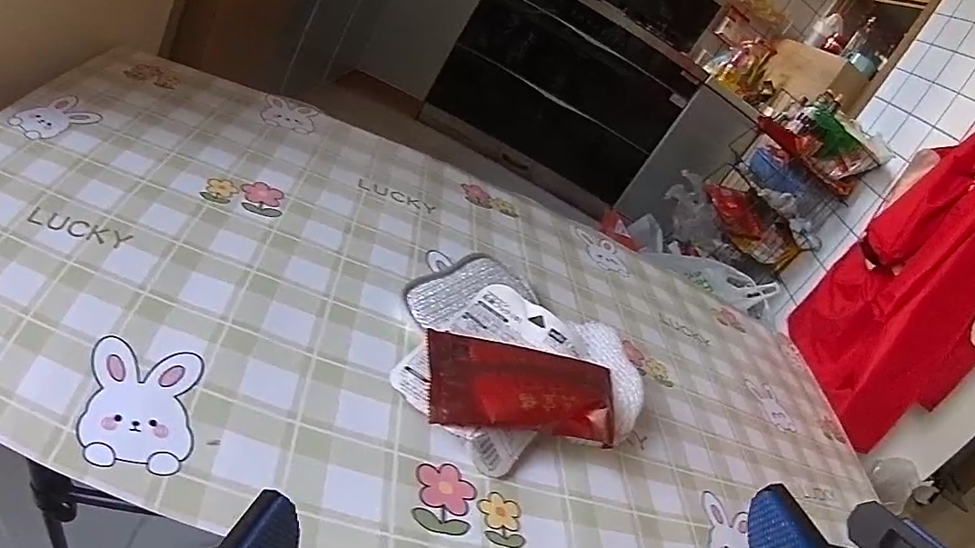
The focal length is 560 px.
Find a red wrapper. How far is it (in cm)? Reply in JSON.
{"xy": [484, 384], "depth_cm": 37.6}
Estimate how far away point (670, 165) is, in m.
2.14
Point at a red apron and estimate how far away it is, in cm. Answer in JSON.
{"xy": [903, 314], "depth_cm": 88.0}
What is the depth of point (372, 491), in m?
0.32
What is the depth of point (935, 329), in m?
0.87
